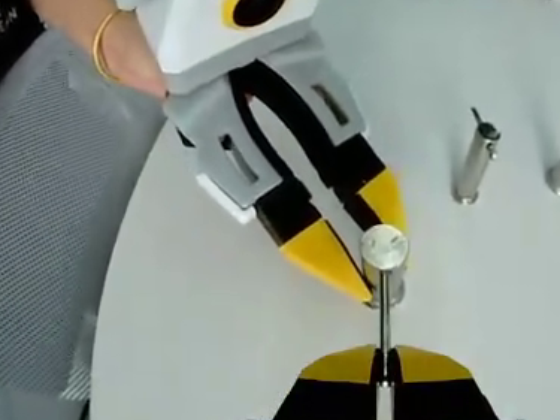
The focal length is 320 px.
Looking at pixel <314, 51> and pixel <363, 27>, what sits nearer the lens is pixel <314, 51>.
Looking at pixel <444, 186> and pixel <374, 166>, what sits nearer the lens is pixel <374, 166>.
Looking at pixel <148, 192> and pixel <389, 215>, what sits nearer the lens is pixel <389, 215>.
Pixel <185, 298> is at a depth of 202 mm.
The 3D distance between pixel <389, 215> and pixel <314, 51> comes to 91 mm.
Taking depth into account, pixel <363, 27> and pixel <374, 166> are 258 mm apart.
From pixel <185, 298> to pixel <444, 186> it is 190 mm.
